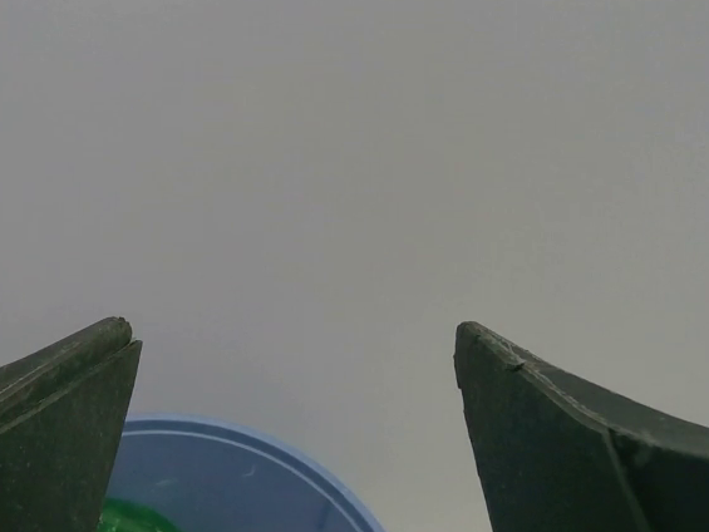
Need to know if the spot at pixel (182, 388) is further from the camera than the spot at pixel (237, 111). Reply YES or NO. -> YES
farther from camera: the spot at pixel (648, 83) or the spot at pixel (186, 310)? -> the spot at pixel (186, 310)
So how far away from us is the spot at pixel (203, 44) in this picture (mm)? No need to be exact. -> ~270 millimetres
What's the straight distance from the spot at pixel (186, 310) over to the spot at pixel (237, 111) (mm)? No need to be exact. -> ~135 millimetres
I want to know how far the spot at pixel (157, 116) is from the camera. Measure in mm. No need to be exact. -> ~286 millimetres
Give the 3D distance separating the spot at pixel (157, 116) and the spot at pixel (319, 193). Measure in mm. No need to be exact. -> ~98 millimetres
